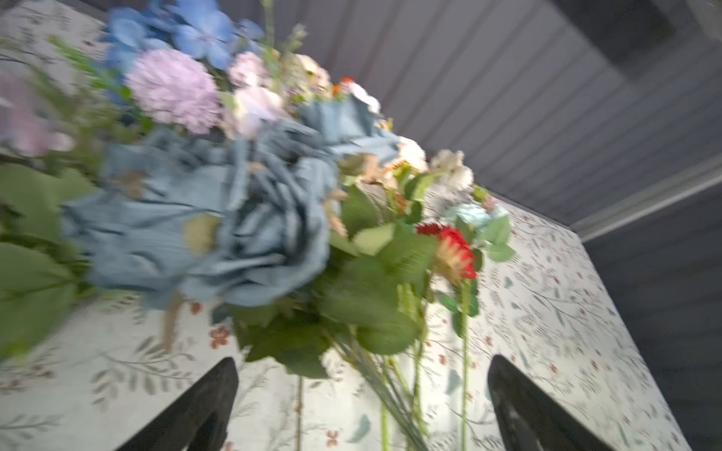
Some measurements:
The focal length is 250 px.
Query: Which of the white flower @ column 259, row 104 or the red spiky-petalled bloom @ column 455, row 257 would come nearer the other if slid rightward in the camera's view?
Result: the white flower
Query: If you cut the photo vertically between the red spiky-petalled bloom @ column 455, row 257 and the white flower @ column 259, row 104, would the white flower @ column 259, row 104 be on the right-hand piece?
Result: no
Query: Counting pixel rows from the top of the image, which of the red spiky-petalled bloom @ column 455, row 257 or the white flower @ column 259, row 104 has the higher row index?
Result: the red spiky-petalled bloom
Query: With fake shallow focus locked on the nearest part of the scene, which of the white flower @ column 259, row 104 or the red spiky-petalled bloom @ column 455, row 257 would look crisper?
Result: the white flower
